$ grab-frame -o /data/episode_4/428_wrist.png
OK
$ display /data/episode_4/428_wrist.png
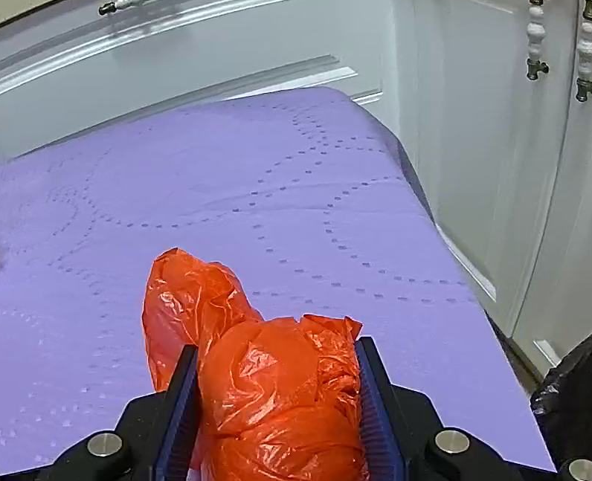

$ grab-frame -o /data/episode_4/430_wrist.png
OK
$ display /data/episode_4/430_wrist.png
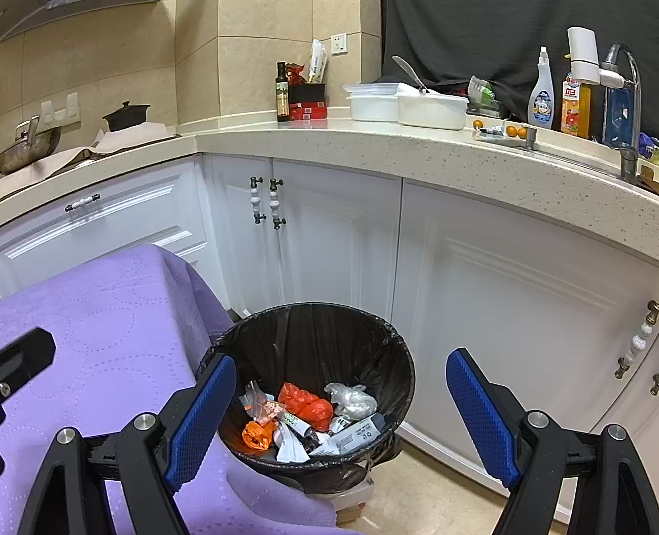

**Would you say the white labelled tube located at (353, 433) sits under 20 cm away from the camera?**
no

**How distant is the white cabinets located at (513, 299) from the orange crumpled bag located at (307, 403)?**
Looks like 33.4 cm.

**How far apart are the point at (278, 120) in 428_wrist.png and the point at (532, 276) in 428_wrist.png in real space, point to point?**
51.6 cm or so.

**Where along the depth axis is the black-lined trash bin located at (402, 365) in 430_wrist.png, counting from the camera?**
The depth is 37.3 cm.

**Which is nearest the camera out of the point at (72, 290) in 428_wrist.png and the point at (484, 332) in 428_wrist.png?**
Going with the point at (484, 332) in 428_wrist.png.

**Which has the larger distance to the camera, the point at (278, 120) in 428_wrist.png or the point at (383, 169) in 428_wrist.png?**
The farther one is the point at (278, 120) in 428_wrist.png.

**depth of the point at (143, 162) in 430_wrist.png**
77.9 cm.

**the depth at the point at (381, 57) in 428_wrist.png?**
Depth: 79.5 cm.

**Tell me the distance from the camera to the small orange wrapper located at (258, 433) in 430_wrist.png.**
Roughly 38.7 cm.

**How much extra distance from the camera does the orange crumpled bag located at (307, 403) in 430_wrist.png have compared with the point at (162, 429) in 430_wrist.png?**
Looks like 36.2 cm.

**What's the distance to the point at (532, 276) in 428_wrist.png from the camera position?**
That's 64.0 cm.

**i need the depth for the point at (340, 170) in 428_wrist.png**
The camera is 26.0 cm from the point at (340, 170) in 428_wrist.png.

